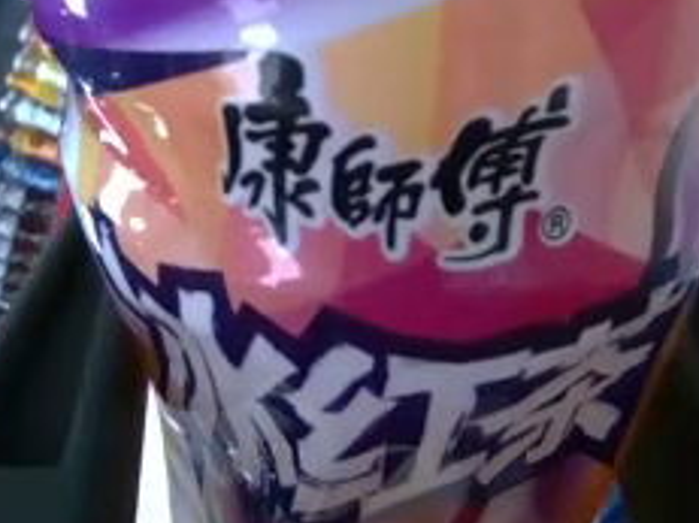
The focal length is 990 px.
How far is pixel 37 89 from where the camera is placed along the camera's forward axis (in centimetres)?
203.8

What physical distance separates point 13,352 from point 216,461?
0.021 metres

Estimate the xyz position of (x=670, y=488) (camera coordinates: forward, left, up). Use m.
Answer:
(0.094, -0.029, -0.021)

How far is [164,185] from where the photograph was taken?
0.235 feet

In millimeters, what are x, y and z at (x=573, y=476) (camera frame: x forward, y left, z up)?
(92, -20, -19)

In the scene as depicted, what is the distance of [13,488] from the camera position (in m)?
0.077

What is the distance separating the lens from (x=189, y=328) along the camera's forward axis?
0.079m

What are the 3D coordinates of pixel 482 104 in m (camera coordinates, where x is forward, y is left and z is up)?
(0.065, -0.009, 0.010)

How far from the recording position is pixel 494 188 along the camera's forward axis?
2.73 inches

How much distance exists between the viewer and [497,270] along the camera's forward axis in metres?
0.073

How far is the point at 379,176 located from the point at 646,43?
0.065 ft

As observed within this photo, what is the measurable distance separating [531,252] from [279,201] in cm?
1.9

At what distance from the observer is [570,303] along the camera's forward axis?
0.253 feet

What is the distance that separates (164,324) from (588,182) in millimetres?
36

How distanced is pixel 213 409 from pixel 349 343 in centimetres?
1.6

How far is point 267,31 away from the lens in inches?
2.45

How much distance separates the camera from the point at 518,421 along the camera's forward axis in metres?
0.084
